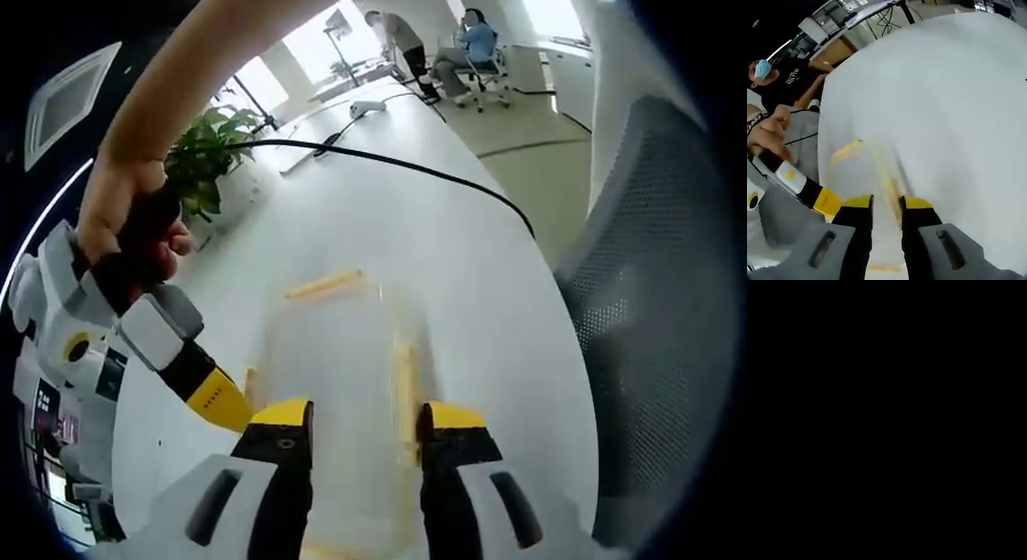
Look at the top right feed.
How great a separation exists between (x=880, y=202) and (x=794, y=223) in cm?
24.5

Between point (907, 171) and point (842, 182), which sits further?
point (842, 182)

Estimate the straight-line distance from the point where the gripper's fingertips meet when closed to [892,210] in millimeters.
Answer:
75

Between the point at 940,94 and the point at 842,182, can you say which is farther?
the point at 842,182

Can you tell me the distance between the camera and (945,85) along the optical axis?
0.673 ft

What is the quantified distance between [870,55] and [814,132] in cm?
33.9

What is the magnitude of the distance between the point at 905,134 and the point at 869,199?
141 millimetres

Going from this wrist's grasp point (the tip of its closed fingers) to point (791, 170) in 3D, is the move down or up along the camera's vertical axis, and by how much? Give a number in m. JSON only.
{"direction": "up", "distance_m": 0.027}

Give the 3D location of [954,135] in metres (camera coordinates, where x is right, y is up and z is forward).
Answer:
(0.105, 0.008, 0.173)

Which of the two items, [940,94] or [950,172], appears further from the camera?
[940,94]

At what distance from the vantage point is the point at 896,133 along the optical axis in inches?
8.70

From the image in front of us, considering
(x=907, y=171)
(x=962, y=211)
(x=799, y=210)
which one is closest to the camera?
(x=962, y=211)

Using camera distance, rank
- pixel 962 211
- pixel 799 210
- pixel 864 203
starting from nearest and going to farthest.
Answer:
pixel 864 203 → pixel 962 211 → pixel 799 210

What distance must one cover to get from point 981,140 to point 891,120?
16.5cm

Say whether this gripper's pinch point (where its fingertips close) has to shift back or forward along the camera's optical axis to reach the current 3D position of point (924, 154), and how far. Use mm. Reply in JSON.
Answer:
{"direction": "forward", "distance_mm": 60}

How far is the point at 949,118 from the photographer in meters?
0.184

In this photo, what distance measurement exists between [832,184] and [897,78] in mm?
292

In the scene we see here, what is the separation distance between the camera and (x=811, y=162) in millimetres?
323

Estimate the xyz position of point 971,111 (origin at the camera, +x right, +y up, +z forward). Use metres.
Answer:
(0.142, 0.048, 0.168)

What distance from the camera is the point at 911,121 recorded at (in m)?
0.215

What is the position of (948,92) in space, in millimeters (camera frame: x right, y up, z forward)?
(115, 89, 198)

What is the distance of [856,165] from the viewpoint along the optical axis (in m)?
0.238

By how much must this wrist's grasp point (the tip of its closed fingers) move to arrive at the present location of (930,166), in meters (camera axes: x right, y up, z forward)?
(0.057, 0.018, 0.049)

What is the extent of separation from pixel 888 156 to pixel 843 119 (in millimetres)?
169

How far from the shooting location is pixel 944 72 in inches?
8.44

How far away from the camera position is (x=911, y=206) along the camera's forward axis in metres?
0.086

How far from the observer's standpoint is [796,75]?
1.832ft
